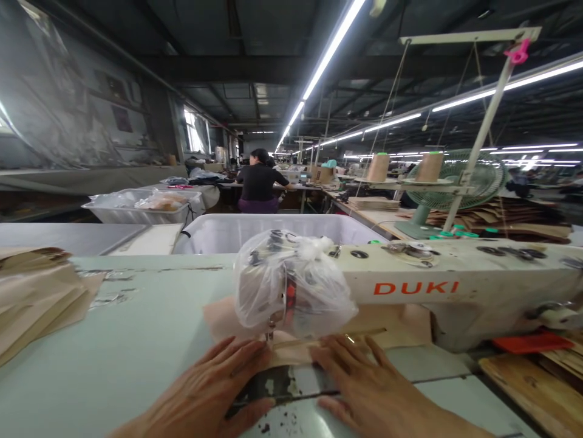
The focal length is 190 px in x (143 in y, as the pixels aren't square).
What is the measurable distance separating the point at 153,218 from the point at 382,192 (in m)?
1.77

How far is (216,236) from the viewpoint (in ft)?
3.87

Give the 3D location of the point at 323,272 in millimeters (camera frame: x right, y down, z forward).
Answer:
(32, 71, 190)

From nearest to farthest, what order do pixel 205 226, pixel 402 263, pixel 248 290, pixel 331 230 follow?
pixel 248 290
pixel 402 263
pixel 205 226
pixel 331 230

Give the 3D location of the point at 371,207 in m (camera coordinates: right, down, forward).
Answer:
(0.561, -0.107, 1.343)

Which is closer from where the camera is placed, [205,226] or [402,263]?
[402,263]

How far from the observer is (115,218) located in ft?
4.52

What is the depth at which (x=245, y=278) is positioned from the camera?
0.648 feet

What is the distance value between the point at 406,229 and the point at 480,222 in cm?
28.4

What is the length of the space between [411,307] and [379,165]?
47.4 centimetres

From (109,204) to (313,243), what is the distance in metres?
1.80

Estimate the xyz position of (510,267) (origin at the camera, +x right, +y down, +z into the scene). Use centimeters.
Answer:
(27.7, 8.2, 24.6)

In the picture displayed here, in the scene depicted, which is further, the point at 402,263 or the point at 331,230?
the point at 331,230

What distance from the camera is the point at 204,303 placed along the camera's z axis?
384 millimetres

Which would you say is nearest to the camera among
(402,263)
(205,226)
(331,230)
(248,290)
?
(248,290)

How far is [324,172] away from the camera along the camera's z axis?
275.4 cm

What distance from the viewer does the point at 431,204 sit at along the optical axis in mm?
973

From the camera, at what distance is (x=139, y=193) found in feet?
5.60

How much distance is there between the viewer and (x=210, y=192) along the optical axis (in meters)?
1.91

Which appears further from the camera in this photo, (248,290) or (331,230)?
(331,230)

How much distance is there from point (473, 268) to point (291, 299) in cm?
23.2

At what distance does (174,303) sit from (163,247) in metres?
0.37

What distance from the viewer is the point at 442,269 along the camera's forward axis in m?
0.23
